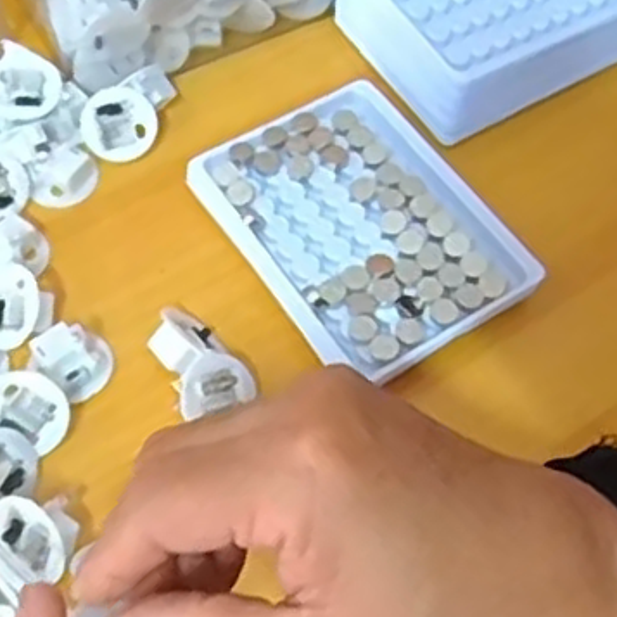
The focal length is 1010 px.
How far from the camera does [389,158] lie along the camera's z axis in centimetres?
44.2

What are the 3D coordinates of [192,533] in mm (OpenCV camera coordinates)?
(-27, 51, 241)

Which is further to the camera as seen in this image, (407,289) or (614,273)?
(614,273)

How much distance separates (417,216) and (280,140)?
0.235 ft

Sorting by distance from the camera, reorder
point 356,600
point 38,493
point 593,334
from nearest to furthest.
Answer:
point 356,600
point 38,493
point 593,334

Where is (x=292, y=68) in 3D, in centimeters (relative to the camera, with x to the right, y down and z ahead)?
(-0.7, -11.8, 48.8)

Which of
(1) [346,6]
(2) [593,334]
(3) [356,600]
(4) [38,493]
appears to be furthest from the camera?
(1) [346,6]

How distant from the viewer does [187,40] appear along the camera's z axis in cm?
47.2

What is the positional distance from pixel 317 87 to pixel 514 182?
0.105 meters

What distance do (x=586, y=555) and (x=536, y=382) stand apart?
16.2cm

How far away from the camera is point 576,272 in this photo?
1.478 feet

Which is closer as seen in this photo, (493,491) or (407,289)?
(493,491)

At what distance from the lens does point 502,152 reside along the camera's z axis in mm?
482

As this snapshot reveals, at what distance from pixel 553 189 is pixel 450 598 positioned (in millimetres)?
277

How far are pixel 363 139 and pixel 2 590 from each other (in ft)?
0.763

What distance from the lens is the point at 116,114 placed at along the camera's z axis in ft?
1.475

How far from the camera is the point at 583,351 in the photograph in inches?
16.92

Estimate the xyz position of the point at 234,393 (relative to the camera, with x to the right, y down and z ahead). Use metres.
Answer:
(-0.028, 0.031, 0.390)

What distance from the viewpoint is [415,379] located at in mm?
411

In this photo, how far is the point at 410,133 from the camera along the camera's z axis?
1.476 feet

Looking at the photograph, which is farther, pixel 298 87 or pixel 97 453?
pixel 298 87

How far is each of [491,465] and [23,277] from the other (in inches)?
8.47

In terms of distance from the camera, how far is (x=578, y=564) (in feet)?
0.841
